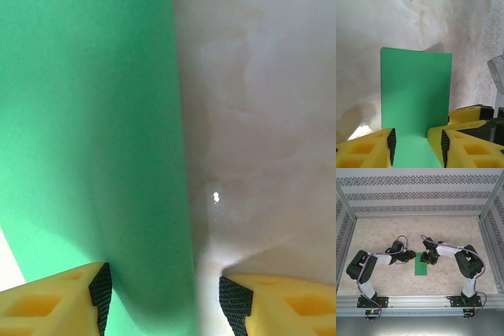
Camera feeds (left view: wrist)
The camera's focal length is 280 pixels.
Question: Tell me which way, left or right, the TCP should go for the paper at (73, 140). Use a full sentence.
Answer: Relative to my fingers, the paper at (73, 140) is on my left.

